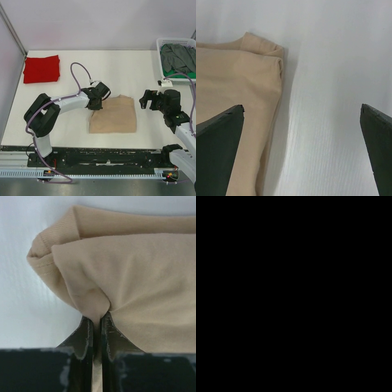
What's the sideways correction so the jaws line up with the beige shirt located at (205, 81)? Roughly is fine.
Answer:
15 centimeters to the left
Estimate depth: the beige shirt located at (205, 81). Roughly is fine.
Answer:
31 centimeters
